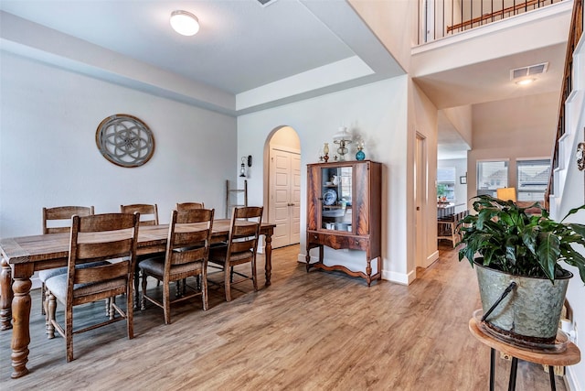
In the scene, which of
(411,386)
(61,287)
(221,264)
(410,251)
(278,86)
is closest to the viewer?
(411,386)

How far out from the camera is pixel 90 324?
2.35 m

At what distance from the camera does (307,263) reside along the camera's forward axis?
3.91 m

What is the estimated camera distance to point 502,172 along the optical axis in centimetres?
765

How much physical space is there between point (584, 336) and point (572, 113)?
141 centimetres

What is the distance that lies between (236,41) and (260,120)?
1.85m

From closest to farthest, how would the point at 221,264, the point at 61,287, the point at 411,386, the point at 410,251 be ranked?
1. the point at 411,386
2. the point at 61,287
3. the point at 221,264
4. the point at 410,251

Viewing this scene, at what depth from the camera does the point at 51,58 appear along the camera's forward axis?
318 cm

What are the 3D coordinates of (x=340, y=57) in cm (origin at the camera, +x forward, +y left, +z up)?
(364, -63, 181)

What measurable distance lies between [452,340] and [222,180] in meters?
4.24

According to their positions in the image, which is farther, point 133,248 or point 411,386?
point 133,248

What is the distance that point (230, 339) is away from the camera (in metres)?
2.15

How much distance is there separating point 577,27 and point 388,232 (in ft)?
8.07

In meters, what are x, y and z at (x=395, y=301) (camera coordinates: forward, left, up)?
(2.90, -1.07, -1.11)

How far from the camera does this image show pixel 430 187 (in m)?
4.38

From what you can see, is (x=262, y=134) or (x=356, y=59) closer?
(x=356, y=59)

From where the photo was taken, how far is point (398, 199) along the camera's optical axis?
353 centimetres

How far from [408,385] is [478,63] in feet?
10.6

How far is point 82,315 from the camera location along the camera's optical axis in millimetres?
2516

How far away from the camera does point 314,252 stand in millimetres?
4223

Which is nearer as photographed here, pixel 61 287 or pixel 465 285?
pixel 61 287

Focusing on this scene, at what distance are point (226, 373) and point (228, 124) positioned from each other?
4419 millimetres

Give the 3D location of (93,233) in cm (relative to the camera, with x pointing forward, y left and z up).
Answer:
(259, 185, -36)
